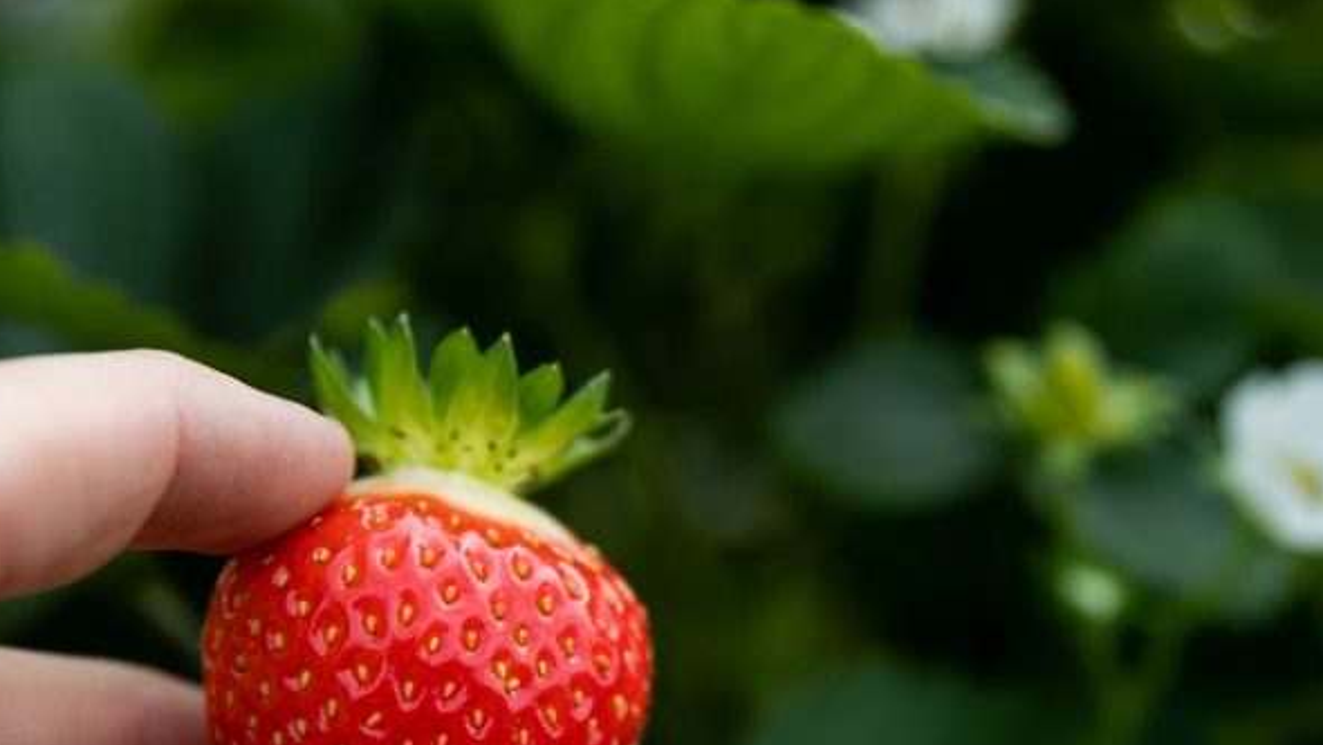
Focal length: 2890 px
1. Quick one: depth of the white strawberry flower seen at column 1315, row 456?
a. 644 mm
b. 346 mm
b
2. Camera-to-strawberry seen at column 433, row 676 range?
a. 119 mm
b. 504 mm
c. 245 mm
c
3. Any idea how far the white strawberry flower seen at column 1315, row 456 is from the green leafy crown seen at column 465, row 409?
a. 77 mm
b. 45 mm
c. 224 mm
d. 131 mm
d
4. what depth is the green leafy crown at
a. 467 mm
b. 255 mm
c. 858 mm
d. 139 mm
b
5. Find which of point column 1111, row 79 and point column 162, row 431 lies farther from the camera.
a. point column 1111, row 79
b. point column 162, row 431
a
